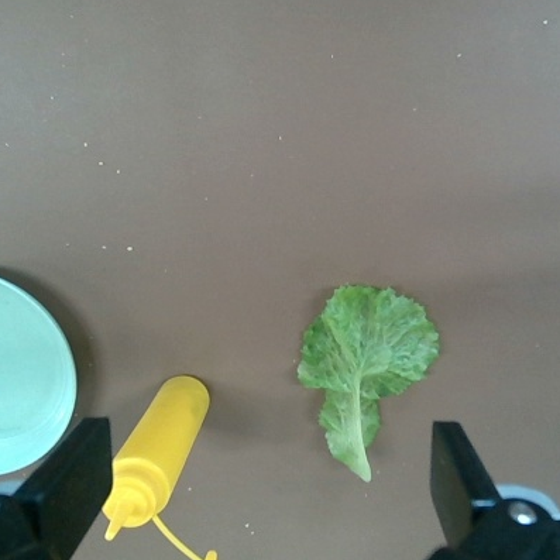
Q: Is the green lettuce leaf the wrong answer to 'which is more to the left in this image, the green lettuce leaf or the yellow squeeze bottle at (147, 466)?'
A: yes
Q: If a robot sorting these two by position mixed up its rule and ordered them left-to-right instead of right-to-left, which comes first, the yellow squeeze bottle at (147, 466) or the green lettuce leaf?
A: the yellow squeeze bottle
